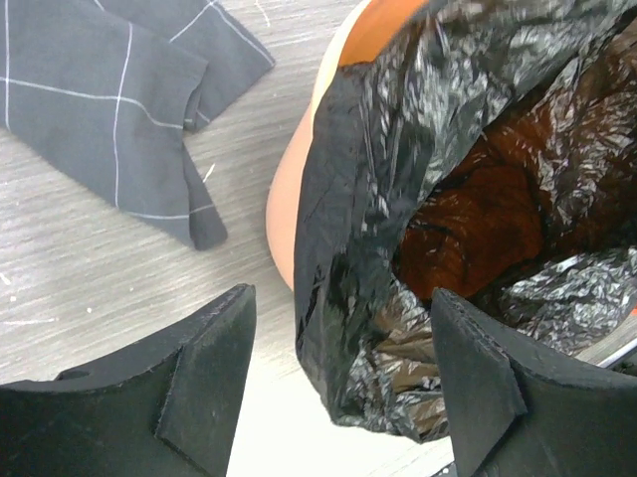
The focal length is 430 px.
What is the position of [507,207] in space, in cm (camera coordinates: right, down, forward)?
(16.1, -2.7, 35.4)

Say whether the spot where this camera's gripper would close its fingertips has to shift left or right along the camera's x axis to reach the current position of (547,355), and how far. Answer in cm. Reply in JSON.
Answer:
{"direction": "right", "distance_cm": 3.7}

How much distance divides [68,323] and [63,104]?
0.18 meters

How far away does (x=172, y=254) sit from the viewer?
406 mm

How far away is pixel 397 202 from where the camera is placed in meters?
0.16

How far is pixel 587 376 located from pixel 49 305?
1.338 feet

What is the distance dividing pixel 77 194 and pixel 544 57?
381mm

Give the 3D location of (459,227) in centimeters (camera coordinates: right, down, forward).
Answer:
(13.0, -1.0, 38.6)

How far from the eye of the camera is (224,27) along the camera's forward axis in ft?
1.48

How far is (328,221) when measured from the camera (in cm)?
18.1

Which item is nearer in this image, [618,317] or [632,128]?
[618,317]

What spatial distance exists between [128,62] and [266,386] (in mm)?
318

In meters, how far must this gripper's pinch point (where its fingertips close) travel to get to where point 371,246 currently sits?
0.03

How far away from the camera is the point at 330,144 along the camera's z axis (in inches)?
7.18

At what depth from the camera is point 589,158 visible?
285mm

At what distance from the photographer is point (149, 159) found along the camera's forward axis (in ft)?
1.27

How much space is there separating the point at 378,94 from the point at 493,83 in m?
0.04

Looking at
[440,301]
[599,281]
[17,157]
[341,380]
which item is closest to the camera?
[440,301]

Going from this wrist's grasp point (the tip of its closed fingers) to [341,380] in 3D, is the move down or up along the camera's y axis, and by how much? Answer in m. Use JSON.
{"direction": "down", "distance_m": 0.046}

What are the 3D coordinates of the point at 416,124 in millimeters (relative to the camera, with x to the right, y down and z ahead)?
(36, -41, 153)

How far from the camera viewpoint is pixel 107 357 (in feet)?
0.29

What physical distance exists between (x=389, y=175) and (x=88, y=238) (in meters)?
0.32

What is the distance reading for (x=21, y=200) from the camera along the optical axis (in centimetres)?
37.9

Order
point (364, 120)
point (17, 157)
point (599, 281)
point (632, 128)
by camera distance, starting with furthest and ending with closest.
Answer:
point (17, 157) → point (632, 128) → point (599, 281) → point (364, 120)

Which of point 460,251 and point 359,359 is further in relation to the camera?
point 460,251

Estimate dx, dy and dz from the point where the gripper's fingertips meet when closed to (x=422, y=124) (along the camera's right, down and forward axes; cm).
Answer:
(2.9, -6.0, 0.4)

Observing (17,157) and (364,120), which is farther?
(17,157)
